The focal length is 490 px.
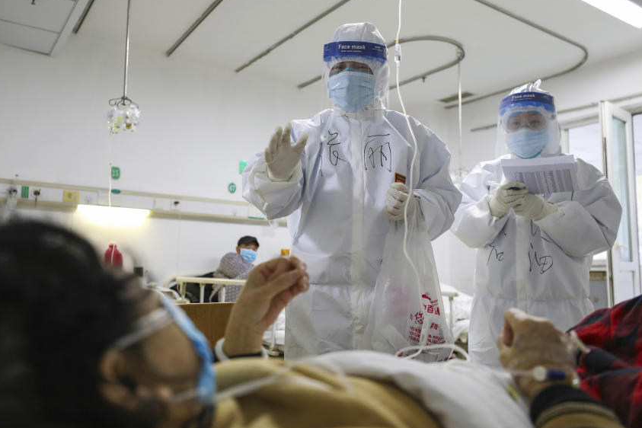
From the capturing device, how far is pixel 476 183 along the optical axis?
241 cm

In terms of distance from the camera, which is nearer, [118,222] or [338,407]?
[338,407]

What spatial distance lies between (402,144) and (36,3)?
288 cm

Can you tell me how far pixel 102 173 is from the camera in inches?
173

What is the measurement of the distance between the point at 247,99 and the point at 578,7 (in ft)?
10.3

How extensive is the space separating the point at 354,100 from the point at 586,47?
3.68 metres

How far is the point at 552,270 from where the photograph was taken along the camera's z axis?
80.6 inches

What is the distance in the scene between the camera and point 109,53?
177 inches

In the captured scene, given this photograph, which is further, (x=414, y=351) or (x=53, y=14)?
(x=53, y=14)

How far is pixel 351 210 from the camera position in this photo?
175 centimetres

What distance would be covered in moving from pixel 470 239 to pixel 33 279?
193cm

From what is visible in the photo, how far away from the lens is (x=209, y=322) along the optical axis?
6.26 ft

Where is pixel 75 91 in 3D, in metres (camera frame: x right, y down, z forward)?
(-2.17, -1.08, 4.31)

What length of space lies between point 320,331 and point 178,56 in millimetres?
3975

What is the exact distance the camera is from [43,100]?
13.7 ft

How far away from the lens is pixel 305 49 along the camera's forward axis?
4.61 meters

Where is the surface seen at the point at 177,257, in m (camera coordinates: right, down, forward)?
(-1.40, 0.42, 4.77)

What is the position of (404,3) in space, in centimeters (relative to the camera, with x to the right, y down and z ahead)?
(64, -161, 379)

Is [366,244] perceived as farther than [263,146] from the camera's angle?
No

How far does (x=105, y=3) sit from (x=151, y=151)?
134cm

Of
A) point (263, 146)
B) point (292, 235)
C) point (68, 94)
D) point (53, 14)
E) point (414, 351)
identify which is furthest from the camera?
point (263, 146)

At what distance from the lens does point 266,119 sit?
17.8 ft

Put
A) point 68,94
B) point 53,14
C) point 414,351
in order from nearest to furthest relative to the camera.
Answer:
point 414,351 < point 53,14 < point 68,94
